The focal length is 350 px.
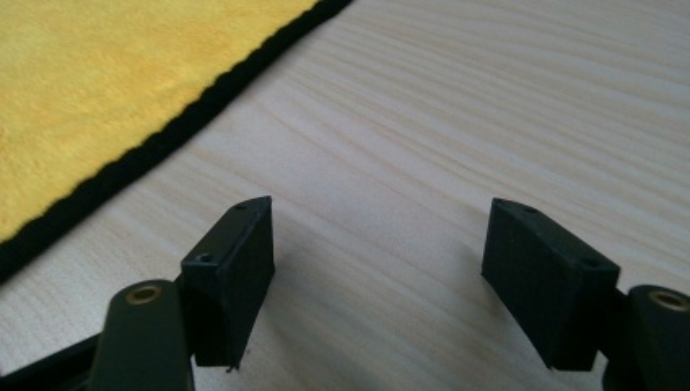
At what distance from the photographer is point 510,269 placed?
0.08 metres

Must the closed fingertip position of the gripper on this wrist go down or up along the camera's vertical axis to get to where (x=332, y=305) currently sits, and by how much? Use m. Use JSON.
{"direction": "down", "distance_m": 0.023}

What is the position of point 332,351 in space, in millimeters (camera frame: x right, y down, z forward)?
(-3, 42, 95)

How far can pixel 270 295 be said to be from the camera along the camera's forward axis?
4.04 inches

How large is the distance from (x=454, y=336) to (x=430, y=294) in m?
0.01

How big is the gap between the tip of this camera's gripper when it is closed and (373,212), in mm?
5

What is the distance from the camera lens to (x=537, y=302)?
72 mm

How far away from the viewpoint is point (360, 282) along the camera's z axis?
0.343ft

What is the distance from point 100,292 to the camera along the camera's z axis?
10.3cm

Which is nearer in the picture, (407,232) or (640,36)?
(407,232)

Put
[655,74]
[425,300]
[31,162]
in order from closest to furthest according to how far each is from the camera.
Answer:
[425,300], [31,162], [655,74]

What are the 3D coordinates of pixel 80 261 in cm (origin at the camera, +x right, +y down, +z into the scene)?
(-8.1, 2.0, 10.8)

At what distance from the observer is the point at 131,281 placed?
0.10 m

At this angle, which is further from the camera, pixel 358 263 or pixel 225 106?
pixel 225 106

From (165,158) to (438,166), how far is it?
0.324 feet

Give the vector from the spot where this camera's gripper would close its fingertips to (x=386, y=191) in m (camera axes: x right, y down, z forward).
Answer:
(0.006, -0.010, 0.008)

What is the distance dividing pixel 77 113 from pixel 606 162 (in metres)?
0.20

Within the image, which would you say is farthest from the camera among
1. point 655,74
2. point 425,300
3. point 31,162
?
point 655,74

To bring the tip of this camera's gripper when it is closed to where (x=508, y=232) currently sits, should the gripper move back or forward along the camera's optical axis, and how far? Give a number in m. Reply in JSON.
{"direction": "back", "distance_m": 0.031}

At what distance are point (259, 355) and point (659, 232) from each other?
12.9 cm

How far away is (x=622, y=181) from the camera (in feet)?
0.40

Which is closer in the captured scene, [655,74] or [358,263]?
[358,263]

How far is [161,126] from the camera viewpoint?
0.14 m

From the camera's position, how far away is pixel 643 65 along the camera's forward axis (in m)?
0.15

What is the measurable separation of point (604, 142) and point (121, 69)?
0.20m

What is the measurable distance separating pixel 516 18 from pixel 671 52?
68mm

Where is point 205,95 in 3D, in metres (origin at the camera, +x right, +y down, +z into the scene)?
(-0.056, -0.041, 0.144)
